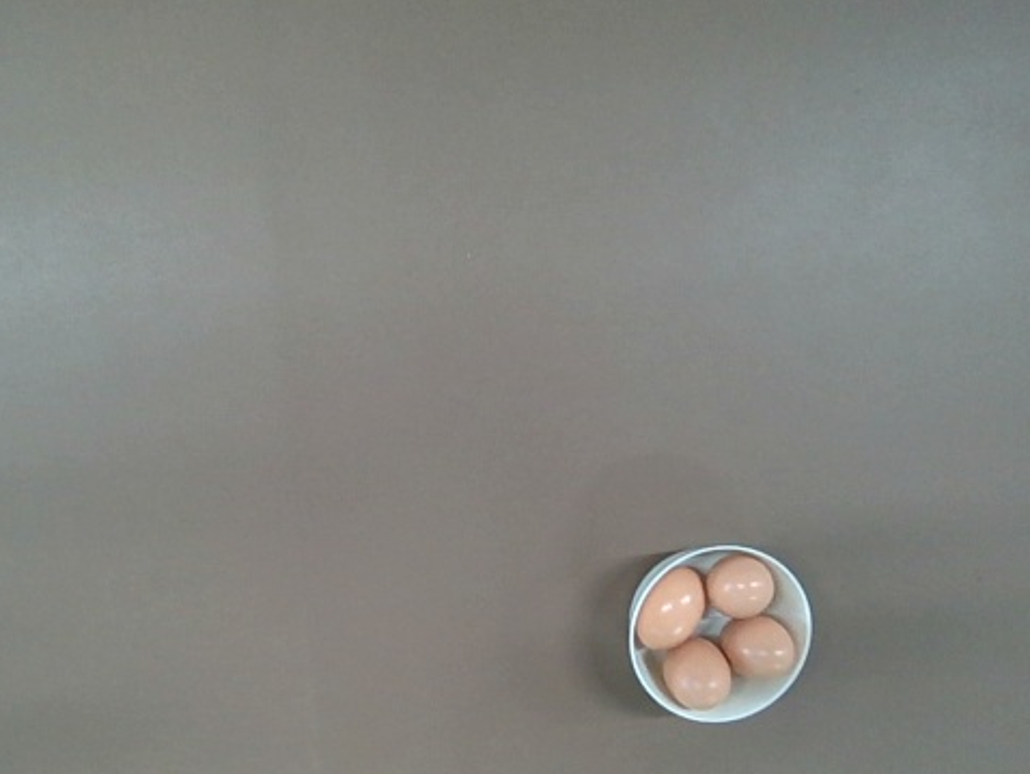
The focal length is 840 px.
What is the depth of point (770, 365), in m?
0.554
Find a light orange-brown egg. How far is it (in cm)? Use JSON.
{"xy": [759, 645], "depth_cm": 53.6}
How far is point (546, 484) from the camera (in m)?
0.565
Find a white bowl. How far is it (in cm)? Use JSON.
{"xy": [750, 697], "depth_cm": 54.6}
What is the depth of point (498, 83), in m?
0.520
